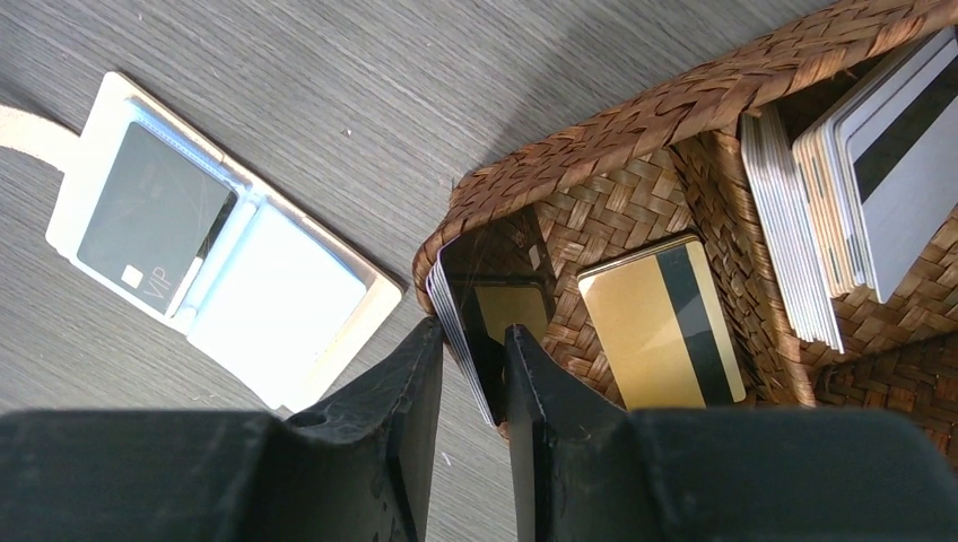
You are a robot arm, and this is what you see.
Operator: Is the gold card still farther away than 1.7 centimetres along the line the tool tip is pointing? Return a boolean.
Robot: true
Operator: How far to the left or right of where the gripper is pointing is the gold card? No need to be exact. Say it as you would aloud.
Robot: right: eight centimetres
